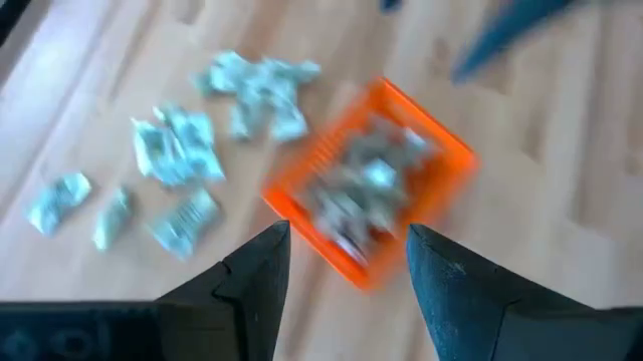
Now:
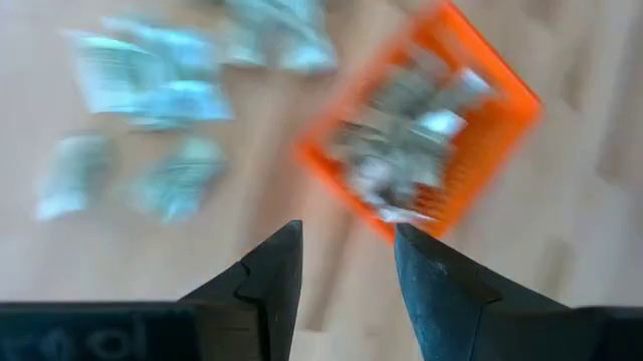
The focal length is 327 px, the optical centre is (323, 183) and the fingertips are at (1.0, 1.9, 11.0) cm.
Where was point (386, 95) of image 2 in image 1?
[345, 153]
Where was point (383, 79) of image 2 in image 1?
[342, 141]
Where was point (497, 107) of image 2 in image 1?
[438, 159]
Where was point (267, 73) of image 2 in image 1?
[258, 144]
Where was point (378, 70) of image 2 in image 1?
[337, 134]
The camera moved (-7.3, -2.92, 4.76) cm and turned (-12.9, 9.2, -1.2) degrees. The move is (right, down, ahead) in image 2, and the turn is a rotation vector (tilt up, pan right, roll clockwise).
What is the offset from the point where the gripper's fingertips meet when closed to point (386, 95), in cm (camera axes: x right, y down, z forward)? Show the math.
Match in image 1: (345, 153)
Lens distortion: small
Corrected for the turn = (345, 153) rotated by (12.9, -9.2, 1.2) degrees = (293, 75)
Shift in x = 293 − 386 = -93 px
Pixels from centre = 293 − 323 = -30 px
Depth = (focal length × move right − pixels from centre × move ahead) ÷ shift = (327 × (-7.3) − (-30) × 4.76) ÷ (-93) = (-2387.1 − (-142.8)) ÷ (-93) = -2244.3 ÷ (-93) = 24.1 cm
Right of the camera = (x − centre x) × depth ÷ focal length = (386 − 323) × 24.1 ÷ 327 = 4.6 cm
Down from the camera = (y − centre y) × depth ÷ focal length = (95 − 183) × 24.1 ÷ 327 = -6.5 cm
Offset = (right, down, depth) − fingertips = (4.6, -6.5, 24.1) − (1.0, 1.9, 11.0) = (3.6, -8.4, 13.1) cm
Would closing now pinch that exact spot? no
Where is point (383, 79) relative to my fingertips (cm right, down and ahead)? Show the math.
Match in image 1: (342, 141)
Lens distortion: small
Corrected for the turn = (342, 141) rotated by (12.9, -9.2, 1.2) degrees = (290, 62)
Shift in x = 290 − 383 = -93 px
Pixels from centre = 290 − 323 = -33 px
Depth = (focal length × move right − pixels from centre × move ahead) ÷ shift = (327 × (-7.3) − (-33) × 4.76) ÷ (-93) = (-2387.1 − (-157.08)) ÷ (-93) = -2230.02 ÷ (-93) = 24.0 cm
Right of the camera = (x − centre x) × depth ÷ focal length = (383 − 323) × 24.0 ÷ 327 = 4.4 cm
Down from the camera = (y − centre y) × depth ÷ focal length = (79 − 183) × 24.0 ÷ 327 = -7.6 cm
Offset = (right, down, depth) − fingertips = (4.4, -7.6, 24.0) − (1.0, 1.9, 11.0) = (3.4, -9.5, 13.0) cm
Would closing now pinch that exact spot? no
